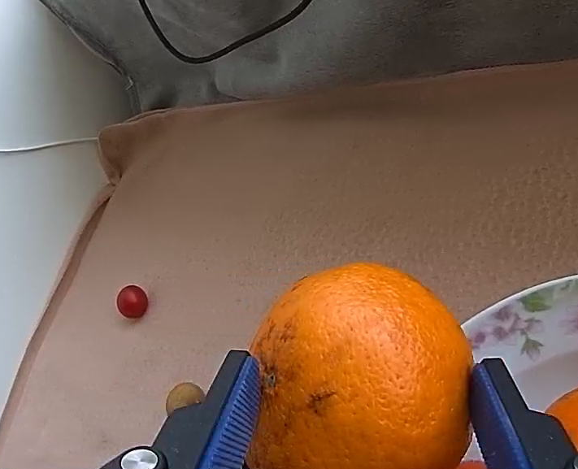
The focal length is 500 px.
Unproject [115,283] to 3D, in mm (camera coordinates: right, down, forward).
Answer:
(-152, 41, 418)

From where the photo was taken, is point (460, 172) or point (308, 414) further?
point (460, 172)

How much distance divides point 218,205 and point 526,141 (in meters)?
0.22

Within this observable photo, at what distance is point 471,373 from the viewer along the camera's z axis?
0.366 feet

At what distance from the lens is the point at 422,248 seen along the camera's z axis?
0.24 metres

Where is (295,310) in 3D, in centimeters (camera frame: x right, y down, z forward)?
(0.1, 1.9, 12.5)

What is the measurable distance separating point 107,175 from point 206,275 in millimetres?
237

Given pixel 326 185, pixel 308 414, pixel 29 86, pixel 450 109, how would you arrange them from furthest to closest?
pixel 29 86 → pixel 326 185 → pixel 450 109 → pixel 308 414

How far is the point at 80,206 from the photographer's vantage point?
495 millimetres

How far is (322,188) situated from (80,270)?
0.955 ft

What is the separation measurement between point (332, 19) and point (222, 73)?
0.534 feet

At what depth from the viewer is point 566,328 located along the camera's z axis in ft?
0.52

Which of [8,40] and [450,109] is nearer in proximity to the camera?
[450,109]

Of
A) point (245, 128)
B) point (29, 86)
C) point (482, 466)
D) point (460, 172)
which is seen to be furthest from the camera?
point (29, 86)

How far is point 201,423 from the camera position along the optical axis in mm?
92

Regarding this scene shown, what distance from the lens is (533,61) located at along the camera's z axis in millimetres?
230

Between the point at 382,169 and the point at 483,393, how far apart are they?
0.20 metres

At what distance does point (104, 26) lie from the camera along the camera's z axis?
1.361 ft

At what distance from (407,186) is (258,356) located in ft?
0.55

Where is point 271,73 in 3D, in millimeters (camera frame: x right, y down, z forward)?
(-14, -115, 347)

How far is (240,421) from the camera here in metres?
0.10

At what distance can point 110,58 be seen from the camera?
46.6 centimetres

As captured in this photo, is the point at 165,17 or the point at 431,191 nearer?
the point at 431,191
